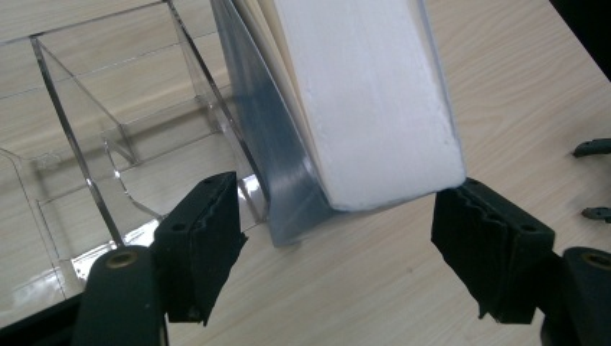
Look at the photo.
Between the blue book near [360, 101] and the table near [505, 92], the distance is thirty-eight centimetres.
When the table near [505, 92] and the blue book near [360, 101] are compared by camera distance, the farther is the table.
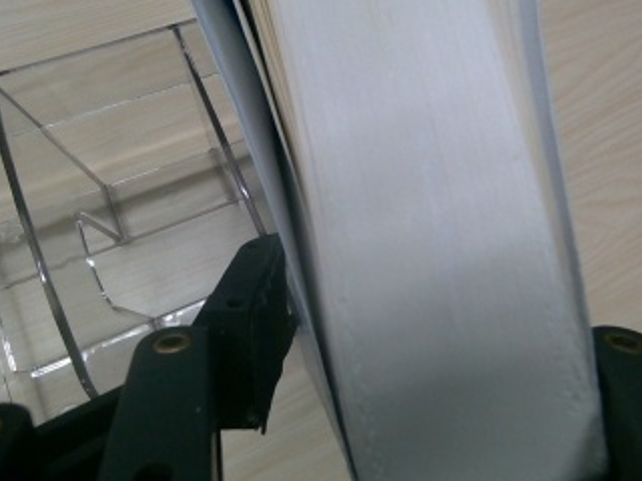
Between the spot at pixel [85, 201] and the spot at pixel [79, 147], the distance is four centimetres.
When the spot at pixel [85, 201] and the spot at pixel [151, 65] are compared by camera distance, the farther is the spot at pixel [85, 201].
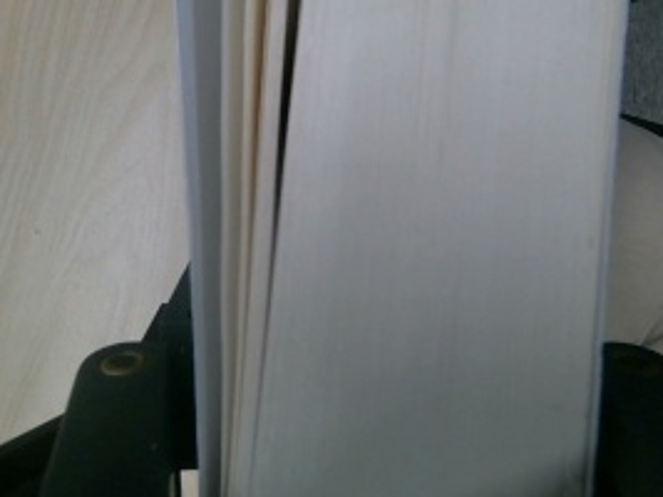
Between the spot at pixel [450, 247] and the spot at pixel [314, 23], the distance is three centimetres.
When the cream page block near [428, 249] and the spot at pixel [55, 259] are compared by camera distance, the farther is the spot at pixel [55, 259].
